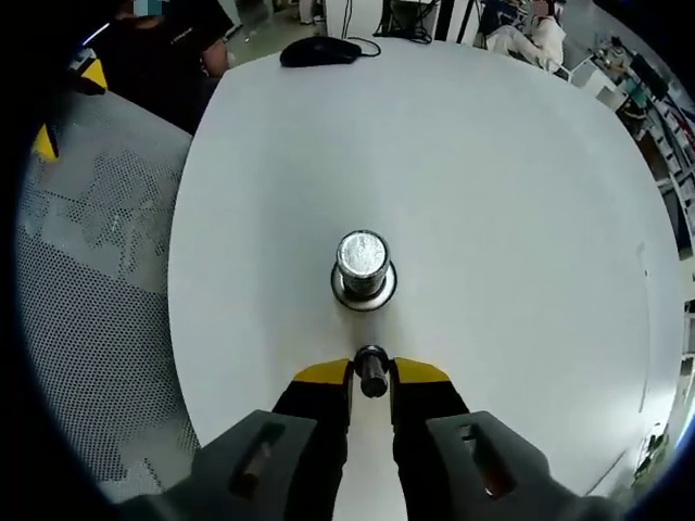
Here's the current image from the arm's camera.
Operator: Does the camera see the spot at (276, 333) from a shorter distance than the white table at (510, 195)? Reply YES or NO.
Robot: YES
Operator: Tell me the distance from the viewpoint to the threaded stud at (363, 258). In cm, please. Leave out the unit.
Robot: 7.8
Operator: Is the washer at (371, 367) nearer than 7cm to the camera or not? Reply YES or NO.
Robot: NO
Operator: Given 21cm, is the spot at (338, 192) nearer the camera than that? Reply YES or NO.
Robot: YES
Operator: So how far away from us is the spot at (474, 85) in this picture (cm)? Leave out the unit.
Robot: 21.0
